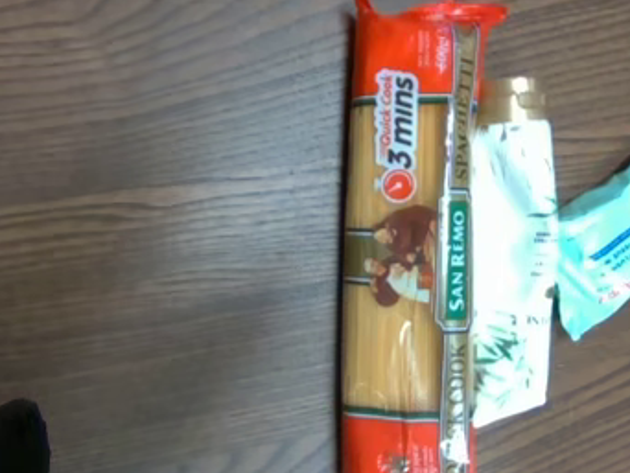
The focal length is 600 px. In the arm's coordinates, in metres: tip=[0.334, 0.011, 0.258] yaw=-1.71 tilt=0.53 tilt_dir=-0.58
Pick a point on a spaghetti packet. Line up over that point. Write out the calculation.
Spaghetti packet: at (408, 435)
Spot straight below the gripper: (237, 288)
Error right in the picture: about 0.093 m
Error up in the picture: about -0.081 m
Picture right, in the arm's axes = (cos(yaw), sin(yaw)) = (cos(-1.71), sin(-1.71)) = (-0.139, -0.990)
Picture up, in the arm's axes = (-sin(yaw), cos(yaw)) = (0.990, -0.139)
Move = error right * picture right + error up * picture up = 0.093 * (-0.139, -0.990) + (-0.081) * (0.990, -0.139) = (-0.093, -0.081) m
New position = tip + move = (0.334, 0.011) + (-0.093, -0.081) = (0.241, -0.070) m
Distance to move = sqrt((-0.093)^2 + (-0.081)^2) = 0.123 m
Already lined up (within 0.02 m)? 0.123 >= 0.02, so no
